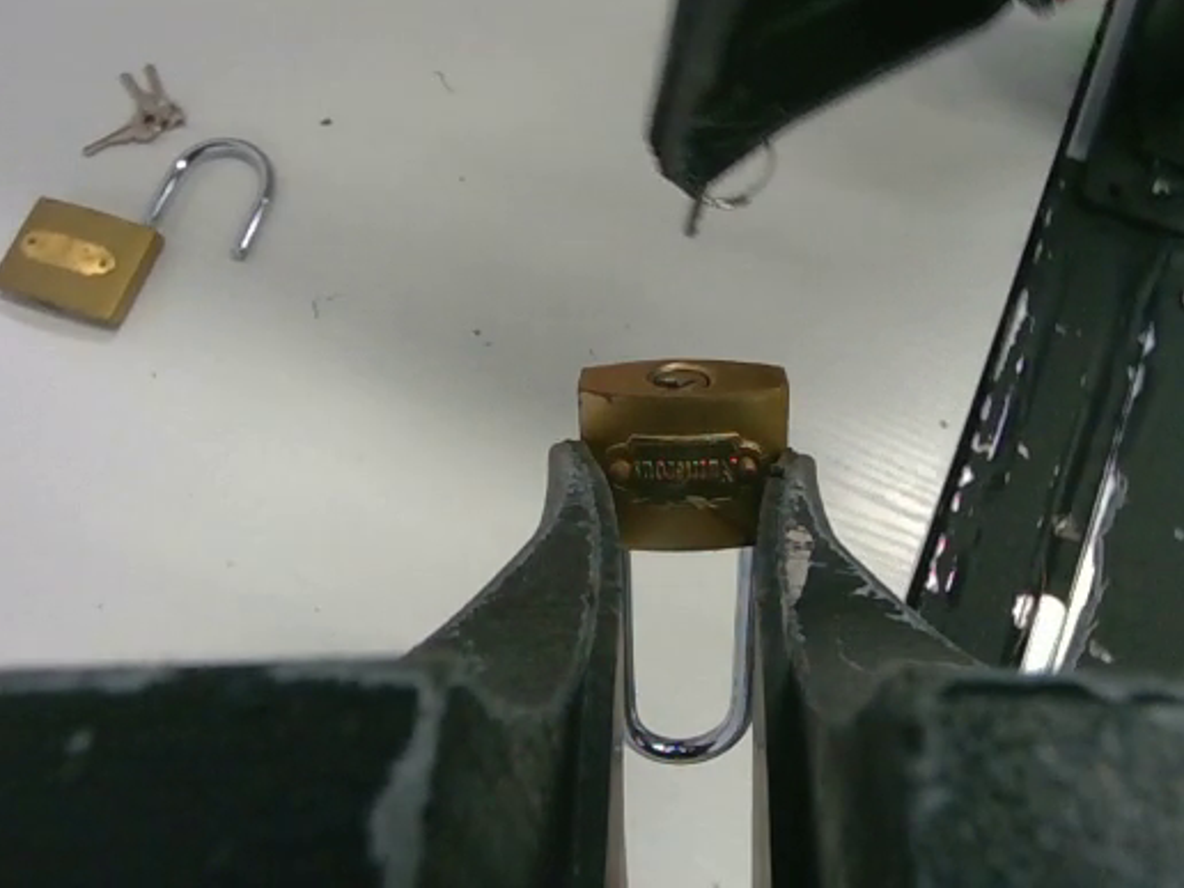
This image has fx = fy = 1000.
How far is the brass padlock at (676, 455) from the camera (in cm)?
13.6
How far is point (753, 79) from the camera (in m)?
0.208
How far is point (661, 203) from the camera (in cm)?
49.3
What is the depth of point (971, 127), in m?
0.502
